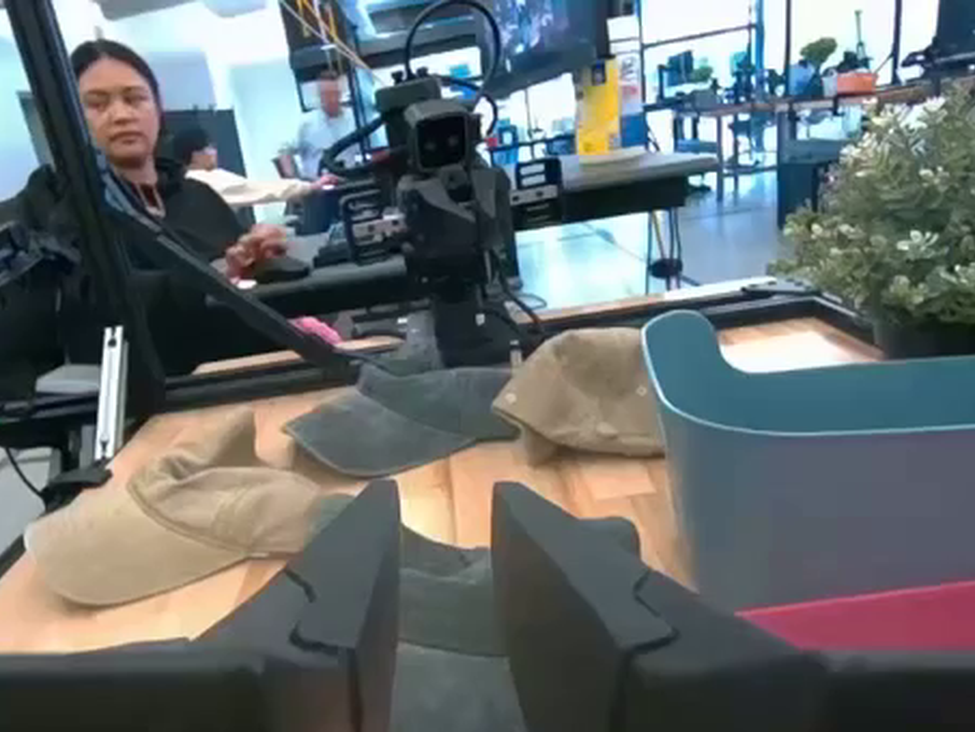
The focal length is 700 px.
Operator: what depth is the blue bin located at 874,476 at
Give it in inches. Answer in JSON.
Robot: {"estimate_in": 10}
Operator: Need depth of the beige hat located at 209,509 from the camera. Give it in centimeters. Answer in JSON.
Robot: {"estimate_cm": 48}
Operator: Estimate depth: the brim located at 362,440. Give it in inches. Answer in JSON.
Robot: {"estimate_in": 22}
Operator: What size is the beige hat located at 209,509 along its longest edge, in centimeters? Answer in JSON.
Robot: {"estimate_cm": 17}
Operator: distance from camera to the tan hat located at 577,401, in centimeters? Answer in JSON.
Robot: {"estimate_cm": 52}
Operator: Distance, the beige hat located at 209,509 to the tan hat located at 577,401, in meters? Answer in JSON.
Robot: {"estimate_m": 0.28}
